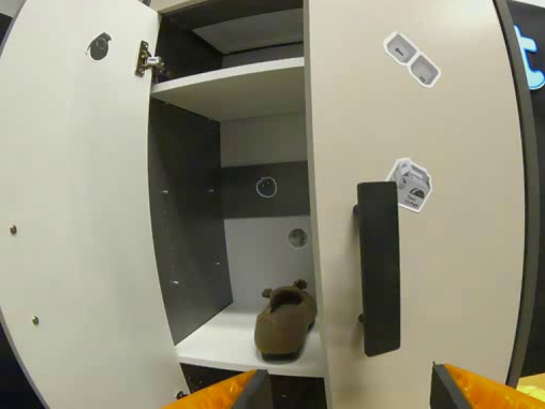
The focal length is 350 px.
Input: What is the range offset of the spot at [236, 130] behind the brown shoe at [285, 321], in inches?
Output: 10.7 inches
Input: Estimate how far from the lens the spot at [161, 223] is. (Unit: inches)
Output: 19.3 inches
Input: what depth is the spot at [261, 9] at
(Unit: inches)
Output: 18.5 inches
Input: Estimate the real-world distance between the brown shoe at [285, 321] and the spot at [212, 259]. (Unit: inches)
Output: 10.4 inches
Input: Can you tell how far the spot at [211, 229] is from the camera, in inches?
Output: 26.5 inches
Input: How far is the spot at [528, 265] from where the picture was taken, in inches?
Output: 12.4 inches
